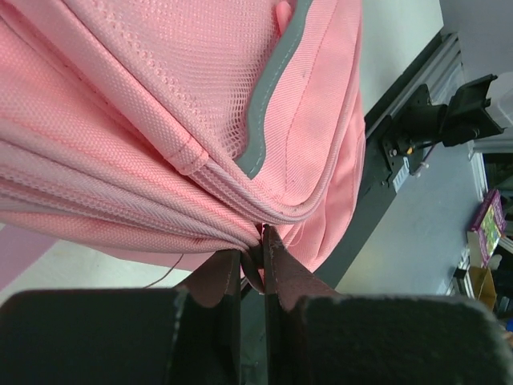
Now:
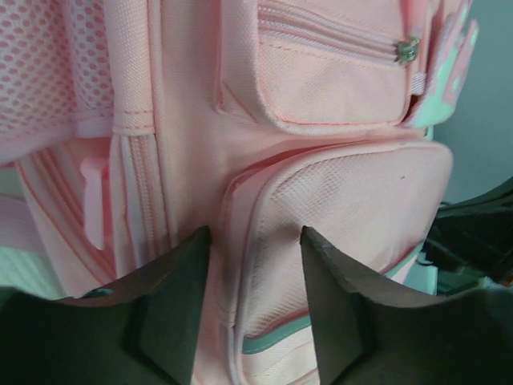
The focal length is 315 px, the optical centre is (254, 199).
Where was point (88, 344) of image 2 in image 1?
on the gripper
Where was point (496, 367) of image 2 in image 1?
on the gripper
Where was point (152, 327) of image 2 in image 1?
on the gripper
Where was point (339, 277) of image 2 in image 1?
on the gripper
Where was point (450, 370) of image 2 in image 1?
on the gripper
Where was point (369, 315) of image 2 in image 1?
on the gripper
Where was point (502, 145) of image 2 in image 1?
out of view
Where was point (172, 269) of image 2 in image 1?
on the gripper
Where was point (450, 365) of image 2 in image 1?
on the gripper
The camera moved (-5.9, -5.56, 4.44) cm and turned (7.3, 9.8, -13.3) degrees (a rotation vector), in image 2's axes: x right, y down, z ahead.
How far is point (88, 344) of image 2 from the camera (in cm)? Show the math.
Same point in image 1: it moves with the camera, so can't triangulate
Estimated depth ≈ 4.8 cm
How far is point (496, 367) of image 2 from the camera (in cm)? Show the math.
Same point in image 1: it moves with the camera, so can't triangulate
Estimated depth ≈ 3.0 cm
